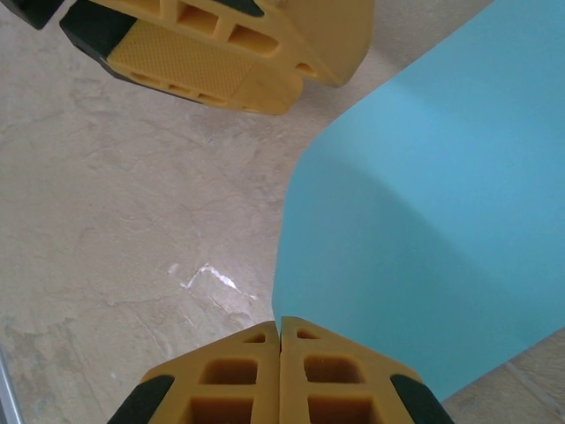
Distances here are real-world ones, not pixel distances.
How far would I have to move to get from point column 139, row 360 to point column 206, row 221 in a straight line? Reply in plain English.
Straight-line distance, point column 139, row 360 to point column 206, row 221: 7.6 cm.

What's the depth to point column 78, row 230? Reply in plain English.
The range from the camera to point column 78, row 230 is 19.9 cm.

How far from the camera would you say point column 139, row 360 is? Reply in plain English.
Point column 139, row 360 has a depth from the camera of 16.8 cm.

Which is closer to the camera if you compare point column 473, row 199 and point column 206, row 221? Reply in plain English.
Of point column 473, row 199 and point column 206, row 221, the one in front from the camera's view is point column 473, row 199.

